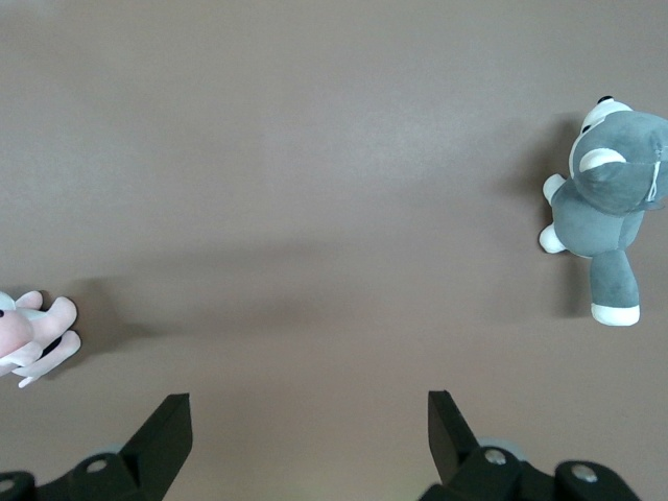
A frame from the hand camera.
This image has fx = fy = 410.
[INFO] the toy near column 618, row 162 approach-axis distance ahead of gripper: 27.5 cm
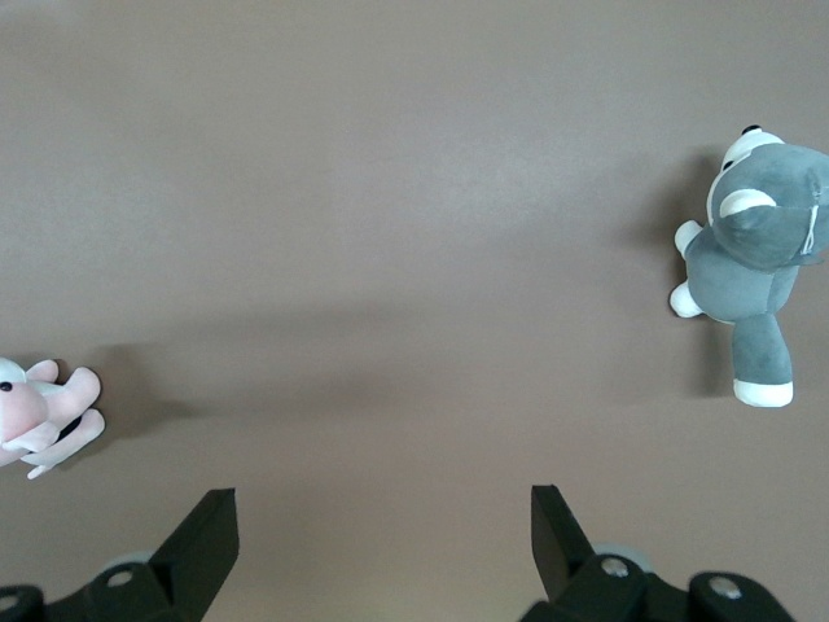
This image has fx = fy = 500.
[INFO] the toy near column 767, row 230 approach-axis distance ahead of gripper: 28.6 cm
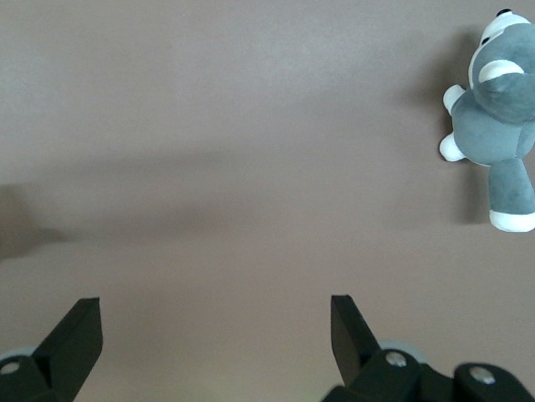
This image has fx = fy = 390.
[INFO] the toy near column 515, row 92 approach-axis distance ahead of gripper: 28.0 cm
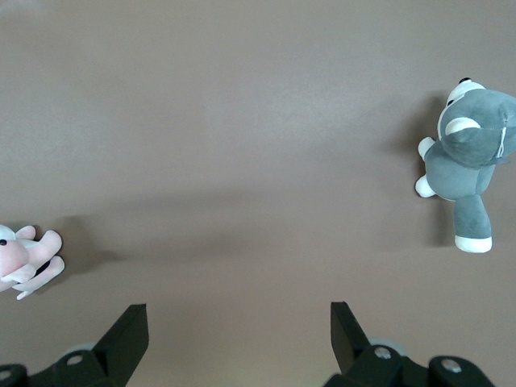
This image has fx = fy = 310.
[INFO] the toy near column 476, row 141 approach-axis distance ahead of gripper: 28.6 cm
